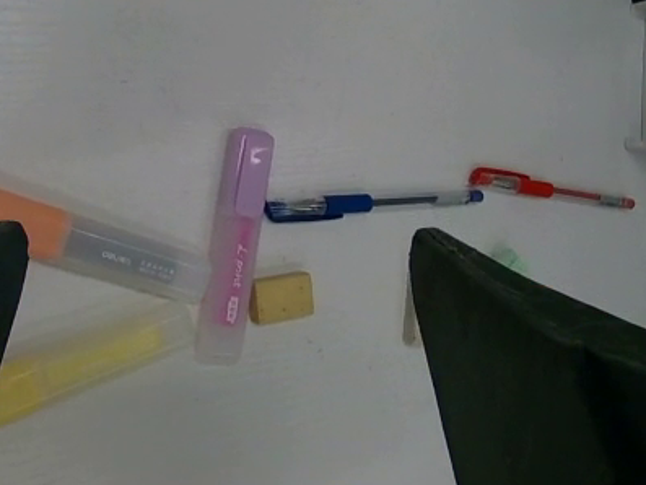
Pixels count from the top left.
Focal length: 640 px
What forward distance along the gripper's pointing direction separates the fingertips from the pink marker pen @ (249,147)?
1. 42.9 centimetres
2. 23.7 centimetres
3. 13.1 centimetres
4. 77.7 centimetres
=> 3
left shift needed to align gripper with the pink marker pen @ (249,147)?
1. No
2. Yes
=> 1
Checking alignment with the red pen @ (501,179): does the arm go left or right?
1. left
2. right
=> 2
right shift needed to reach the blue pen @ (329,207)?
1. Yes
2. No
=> 1
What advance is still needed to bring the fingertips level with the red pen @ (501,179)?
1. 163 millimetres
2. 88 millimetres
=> 1
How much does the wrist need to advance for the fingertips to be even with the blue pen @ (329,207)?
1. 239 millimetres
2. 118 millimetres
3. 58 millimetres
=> 2
